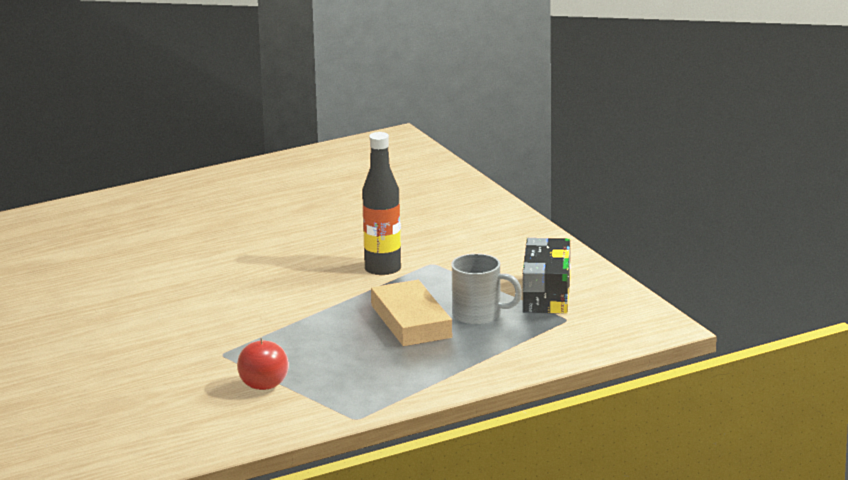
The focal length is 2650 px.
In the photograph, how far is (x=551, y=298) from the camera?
4.13 meters

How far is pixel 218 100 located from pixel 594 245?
1.32 m

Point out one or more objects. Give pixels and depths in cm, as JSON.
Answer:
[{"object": "mug", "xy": [479, 288], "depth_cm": 408.8}, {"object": "bottle", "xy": [381, 211], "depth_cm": 423.5}]

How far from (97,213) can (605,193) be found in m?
2.01

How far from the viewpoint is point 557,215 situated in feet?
20.23

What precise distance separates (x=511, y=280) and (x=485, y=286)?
42mm

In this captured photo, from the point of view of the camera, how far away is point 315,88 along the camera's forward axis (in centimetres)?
543.9

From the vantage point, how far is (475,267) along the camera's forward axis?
415.3 centimetres

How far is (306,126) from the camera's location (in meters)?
5.52

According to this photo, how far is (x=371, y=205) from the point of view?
423.5 centimetres

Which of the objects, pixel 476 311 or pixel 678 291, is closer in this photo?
pixel 476 311

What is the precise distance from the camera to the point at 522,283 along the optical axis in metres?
4.12

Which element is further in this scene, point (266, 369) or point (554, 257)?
point (554, 257)

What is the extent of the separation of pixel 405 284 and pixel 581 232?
194.5 cm

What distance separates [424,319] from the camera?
13.312ft

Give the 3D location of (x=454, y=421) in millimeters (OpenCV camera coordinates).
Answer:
(45, 265, 3881)

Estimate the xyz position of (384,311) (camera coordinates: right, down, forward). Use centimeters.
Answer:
(-6.1, 11.1, 411.3)

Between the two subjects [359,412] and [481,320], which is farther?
[481,320]
